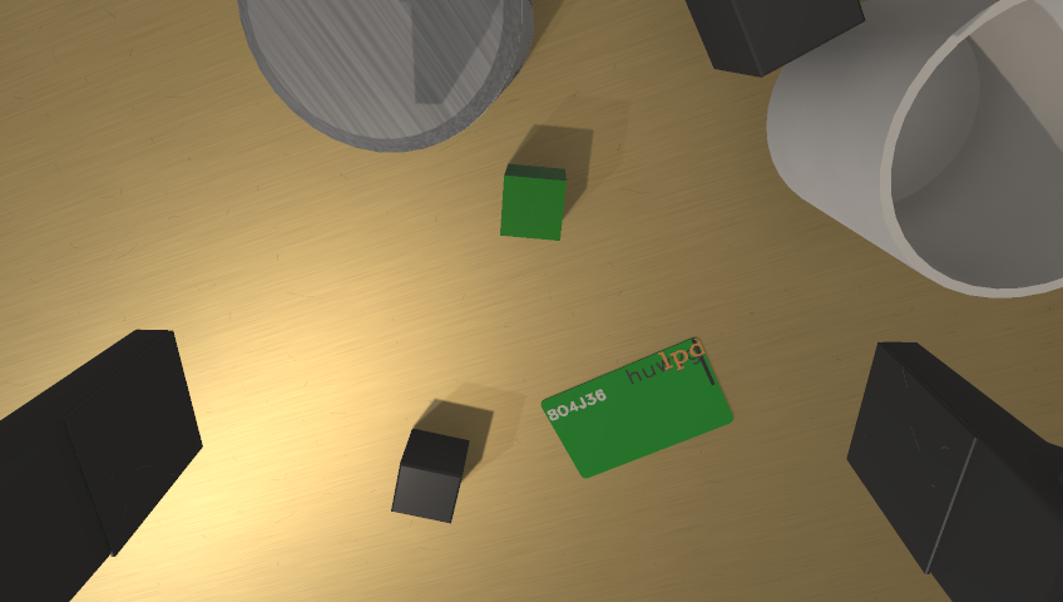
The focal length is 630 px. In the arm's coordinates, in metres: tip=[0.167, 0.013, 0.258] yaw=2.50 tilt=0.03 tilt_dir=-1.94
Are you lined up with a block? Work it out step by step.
Block: at (533, 202)
Spot straight below the gripper: (539, 181)
Error right in the picture: about -0.002 m
Error up in the picture: about -0.009 m
Picture right, in the arm's axes = (cos(yaw), sin(yaw)) = (cos(2.50), sin(2.50)) = (-0.801, 0.598)
Picture up, in the arm's axes = (-sin(yaw), cos(yaw)) = (-0.598, -0.801)
Move = error right * picture right + error up * picture up = -0.002 * (-0.801, 0.598) + (-0.009) * (-0.598, -0.801) = (0.007, 0.006) m
Goal = tip + move = (0.167, 0.013) + (0.007, 0.006) = (0.174, 0.019) m
Length of the move = sqrt(0.007^2 + 0.006^2) = 0.009 m
Lined up (within 0.02 m)? 0.009 < 0.02, so yes
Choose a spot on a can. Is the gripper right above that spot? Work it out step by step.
Can: at (389, 63)
Spot straight below the gripper: (539, 181)
Error right in the picture: about -0.034 m
Error up in the picture: about 0.047 m
Picture right, in the arm's axes = (cos(yaw), sin(yaw)) = (cos(2.50), sin(2.50)) = (-0.801, 0.598)
Picture up, in the arm's axes = (-sin(yaw), cos(yaw)) = (-0.598, -0.801)
Move = error right * picture right + error up * picture up = -0.034 * (-0.801, 0.598) + 0.047 * (-0.598, -0.801) = (-0.001, -0.058) m
Goal = tip + move = (0.167, 0.013) + (-0.001, -0.058) = (0.166, -0.045) m
Length of the move = sqrt((-0.001)^2 + (-0.058)^2) = 0.058 m
Lined up (within 0.02 m)? 0.058 >= 0.02, so no
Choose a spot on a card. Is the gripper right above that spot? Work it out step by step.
Card: at (638, 409)
Spot straight below the gripper: (539, 181)
Error right in the picture: about 0.052 m
Error up in the picture: about -0.122 m
Picture right, in the arm's axes = (cos(yaw), sin(yaw)) = (cos(2.50), sin(2.50)) = (-0.801, 0.598)
Picture up, in the arm's axes = (-sin(yaw), cos(yaw)) = (-0.598, -0.801)
Move = error right * picture right + error up * picture up = 0.052 * (-0.801, 0.598) + (-0.122) * (-0.598, -0.801) = (0.031, 0.129) m
Goal = tip + move = (0.167, 0.013) + (0.031, 0.129) = (0.198, 0.142) m
Length of the move = sqrt(0.031^2 + 0.129^2) = 0.133 m
Lined up (within 0.02 m)? 0.133 >= 0.02, so no
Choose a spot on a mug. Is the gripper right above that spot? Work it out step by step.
Mug: at (948, 143)
Spot straight below the gripper: (539, 181)
Error right in the picture: about 0.171 m
Error up in the picture: about 0.014 m
Picture right, in the arm's axes = (cos(yaw), sin(yaw)) = (cos(2.50), sin(2.50)) = (-0.801, 0.598)
Picture up, in the arm's axes = (-sin(yaw), cos(yaw)) = (-0.598, -0.801)
Move = error right * picture right + error up * picture up = 0.171 * (-0.801, 0.598) + 0.014 * (-0.598, -0.801) = (-0.145, 0.091) m
Goal = tip + move = (0.167, 0.013) + (-0.145, 0.091) = (0.022, 0.104) m
Length of the move = sqrt((-0.145)^2 + 0.091^2) = 0.171 m
Lined up (within 0.02 m)? 0.171 >= 0.02, so no
